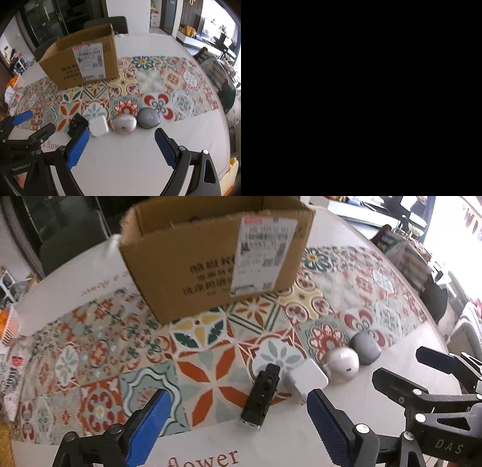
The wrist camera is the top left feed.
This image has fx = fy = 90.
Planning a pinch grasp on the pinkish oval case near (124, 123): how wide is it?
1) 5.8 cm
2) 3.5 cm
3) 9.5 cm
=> 1)
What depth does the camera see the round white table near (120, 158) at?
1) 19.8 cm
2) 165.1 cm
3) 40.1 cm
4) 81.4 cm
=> 1)
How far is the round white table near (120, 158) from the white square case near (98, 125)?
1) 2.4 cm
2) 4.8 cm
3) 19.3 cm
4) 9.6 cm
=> 4)
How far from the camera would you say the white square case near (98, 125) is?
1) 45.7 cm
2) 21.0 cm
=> 2)
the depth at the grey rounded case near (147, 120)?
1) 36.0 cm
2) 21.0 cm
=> 2)
